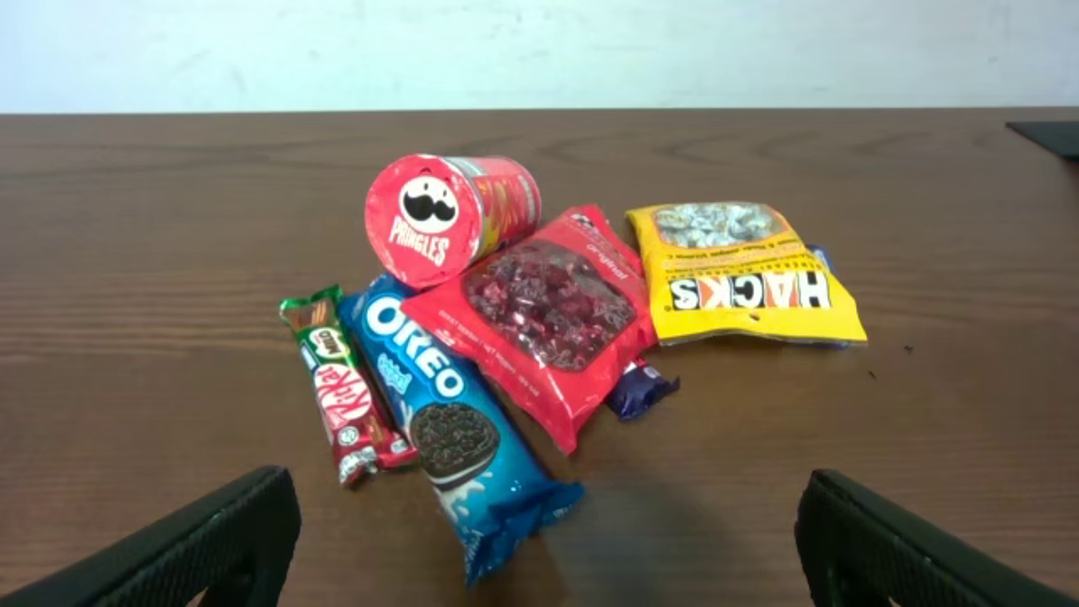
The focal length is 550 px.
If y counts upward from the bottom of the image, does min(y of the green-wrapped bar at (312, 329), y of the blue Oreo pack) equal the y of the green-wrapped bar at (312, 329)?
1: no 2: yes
1

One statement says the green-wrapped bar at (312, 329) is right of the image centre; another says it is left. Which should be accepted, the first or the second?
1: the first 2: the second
2

